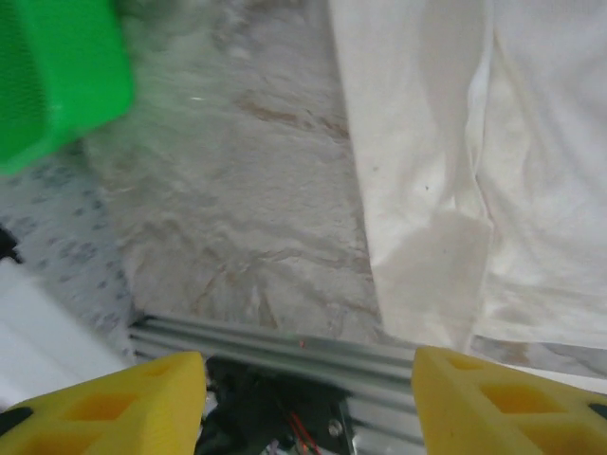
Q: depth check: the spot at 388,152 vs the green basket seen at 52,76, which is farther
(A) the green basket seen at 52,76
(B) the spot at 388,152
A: (A) the green basket seen at 52,76
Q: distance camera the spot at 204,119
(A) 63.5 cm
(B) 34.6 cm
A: (B) 34.6 cm
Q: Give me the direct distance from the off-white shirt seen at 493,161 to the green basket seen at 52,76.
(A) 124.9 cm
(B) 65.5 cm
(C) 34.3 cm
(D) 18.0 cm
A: (C) 34.3 cm
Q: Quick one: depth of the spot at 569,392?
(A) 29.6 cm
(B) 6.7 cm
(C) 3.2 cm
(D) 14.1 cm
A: (B) 6.7 cm
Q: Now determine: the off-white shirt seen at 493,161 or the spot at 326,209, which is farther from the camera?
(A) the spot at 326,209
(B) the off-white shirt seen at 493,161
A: (A) the spot at 326,209
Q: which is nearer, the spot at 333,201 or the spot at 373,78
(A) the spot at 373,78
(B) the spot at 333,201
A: (A) the spot at 373,78
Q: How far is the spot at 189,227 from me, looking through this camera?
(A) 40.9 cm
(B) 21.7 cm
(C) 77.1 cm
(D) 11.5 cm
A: (A) 40.9 cm
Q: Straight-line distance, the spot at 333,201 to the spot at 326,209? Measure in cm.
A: 0.9 cm
